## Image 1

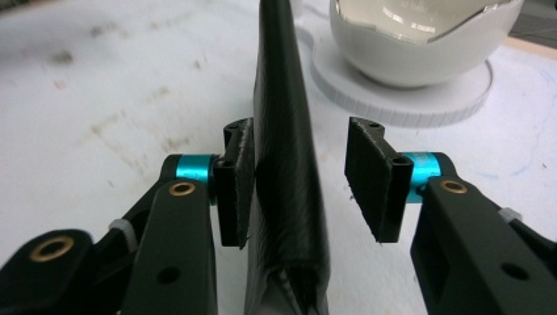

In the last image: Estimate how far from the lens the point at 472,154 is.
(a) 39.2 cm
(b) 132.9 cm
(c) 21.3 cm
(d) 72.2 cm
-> c
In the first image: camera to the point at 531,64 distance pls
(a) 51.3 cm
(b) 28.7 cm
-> b
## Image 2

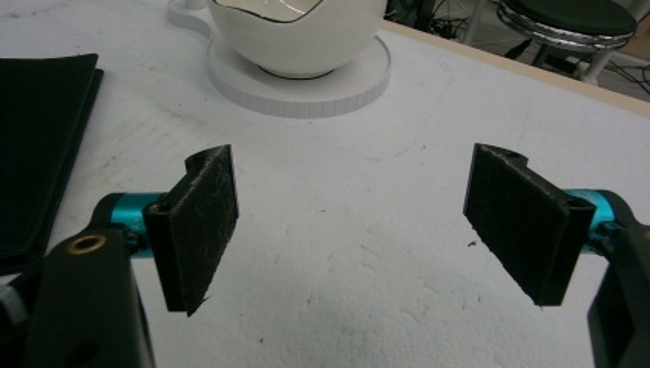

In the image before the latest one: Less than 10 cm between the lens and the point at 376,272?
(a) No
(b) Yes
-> a
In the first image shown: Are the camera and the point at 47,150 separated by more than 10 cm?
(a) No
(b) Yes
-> b
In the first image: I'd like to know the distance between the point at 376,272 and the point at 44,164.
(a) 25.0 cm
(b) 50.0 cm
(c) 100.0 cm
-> a
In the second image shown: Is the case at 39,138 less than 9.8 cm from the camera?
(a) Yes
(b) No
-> b
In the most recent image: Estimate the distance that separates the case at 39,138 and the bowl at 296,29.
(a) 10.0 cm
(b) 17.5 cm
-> b
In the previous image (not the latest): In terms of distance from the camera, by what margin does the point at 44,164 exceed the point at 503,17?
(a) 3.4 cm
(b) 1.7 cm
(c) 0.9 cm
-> a
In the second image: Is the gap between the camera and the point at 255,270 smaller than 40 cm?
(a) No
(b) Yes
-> b
